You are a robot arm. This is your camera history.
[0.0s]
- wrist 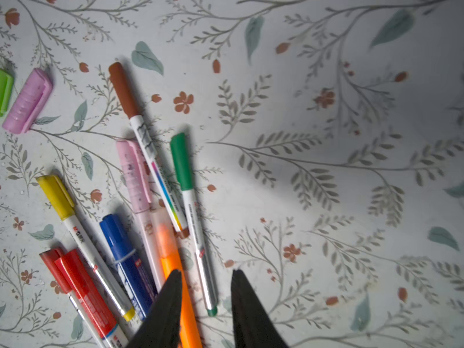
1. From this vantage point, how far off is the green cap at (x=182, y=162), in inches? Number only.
5.8
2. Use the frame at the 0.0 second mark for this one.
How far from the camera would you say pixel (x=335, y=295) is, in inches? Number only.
6.6
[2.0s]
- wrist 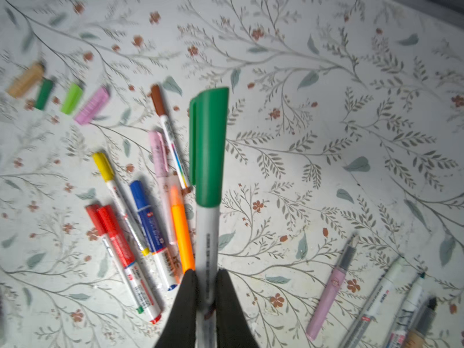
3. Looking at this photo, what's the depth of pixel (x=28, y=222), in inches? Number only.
9.1
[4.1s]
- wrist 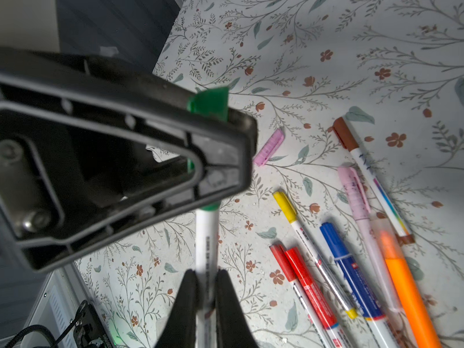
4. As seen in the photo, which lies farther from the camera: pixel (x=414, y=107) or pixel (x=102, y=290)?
pixel (x=102, y=290)
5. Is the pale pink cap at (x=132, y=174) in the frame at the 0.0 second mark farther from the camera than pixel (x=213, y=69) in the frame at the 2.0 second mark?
nope
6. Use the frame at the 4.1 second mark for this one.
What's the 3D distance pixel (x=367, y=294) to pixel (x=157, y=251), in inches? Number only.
11.8
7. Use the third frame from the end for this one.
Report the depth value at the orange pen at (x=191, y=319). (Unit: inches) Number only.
6.3
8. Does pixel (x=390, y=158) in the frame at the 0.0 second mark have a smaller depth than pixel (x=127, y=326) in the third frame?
yep
